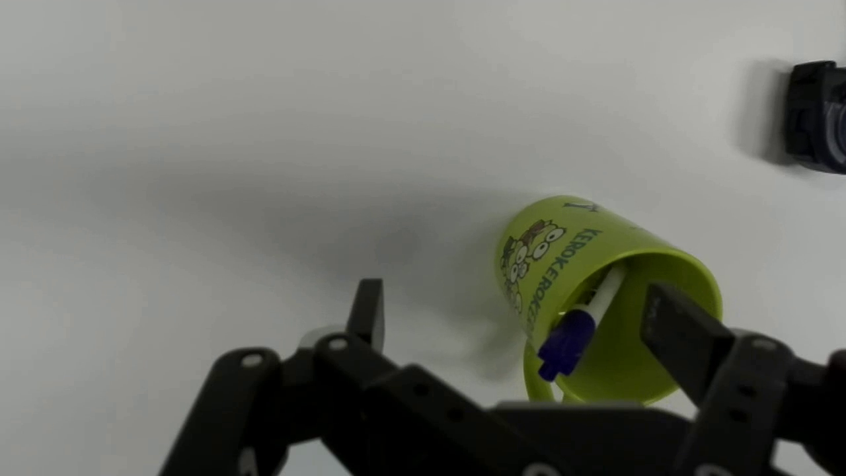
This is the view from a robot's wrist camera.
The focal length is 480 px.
- Relative to the mug at 568,238, is the purple-blue cap at 562,349 up or down in the image? Answer in JSON.
- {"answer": "down"}
- Does the mug at 568,238 have to move left or right to be centred horizontally in the picture? Answer in JSON.
- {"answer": "left"}
- Does the purple-blue cap at 562,349 come in narrower than 0.035 metres? Answer in JSON.
- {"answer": true}
- what sideways direction should the purple-blue cap at 562,349 move in to be centred in the image horizontally? Answer in JSON.
- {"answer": "left"}
